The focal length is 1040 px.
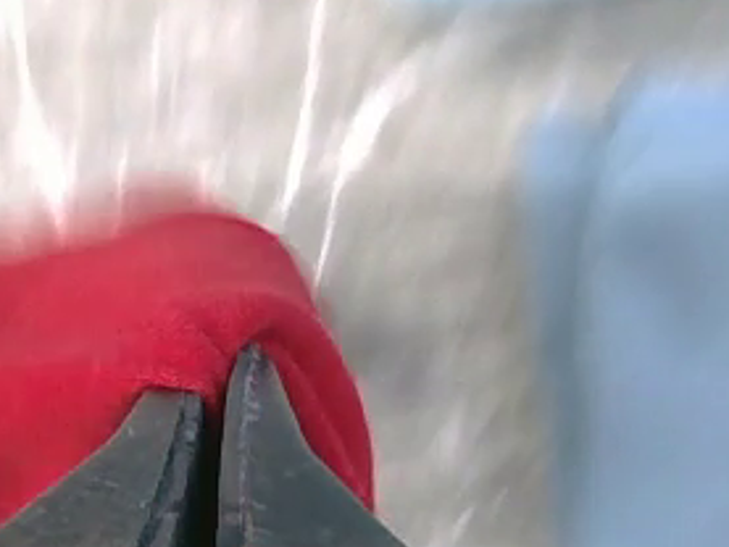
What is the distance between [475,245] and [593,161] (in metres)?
0.06

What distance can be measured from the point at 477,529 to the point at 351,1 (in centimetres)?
23.3

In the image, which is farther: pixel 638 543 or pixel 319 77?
pixel 319 77

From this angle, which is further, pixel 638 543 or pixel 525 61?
pixel 525 61

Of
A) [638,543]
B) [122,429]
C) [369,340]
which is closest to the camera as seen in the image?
[122,429]

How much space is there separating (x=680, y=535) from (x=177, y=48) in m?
0.29

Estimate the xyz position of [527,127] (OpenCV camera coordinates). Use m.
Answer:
(0.067, -0.061, 0.441)

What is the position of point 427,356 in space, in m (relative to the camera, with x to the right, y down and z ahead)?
(0.024, 0.033, 0.417)

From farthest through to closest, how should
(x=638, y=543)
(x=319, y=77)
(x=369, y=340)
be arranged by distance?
(x=319, y=77), (x=369, y=340), (x=638, y=543)

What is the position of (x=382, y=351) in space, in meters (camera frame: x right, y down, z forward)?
(0.007, 0.031, 0.419)

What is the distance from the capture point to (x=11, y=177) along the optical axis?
1.484ft

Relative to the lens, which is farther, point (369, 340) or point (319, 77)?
point (319, 77)

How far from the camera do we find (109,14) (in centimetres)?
47.1

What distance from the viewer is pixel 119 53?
1.526 ft

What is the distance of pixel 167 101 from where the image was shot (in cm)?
45.7

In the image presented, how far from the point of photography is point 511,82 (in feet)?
1.47

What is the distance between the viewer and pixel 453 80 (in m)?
0.45

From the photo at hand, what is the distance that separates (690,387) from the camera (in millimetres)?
360

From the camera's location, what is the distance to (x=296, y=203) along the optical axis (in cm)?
43.8

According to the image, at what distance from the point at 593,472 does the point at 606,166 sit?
0.368 feet

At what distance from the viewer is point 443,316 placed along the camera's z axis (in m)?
0.42

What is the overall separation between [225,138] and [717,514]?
0.24 meters

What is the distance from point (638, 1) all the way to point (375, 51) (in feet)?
0.37
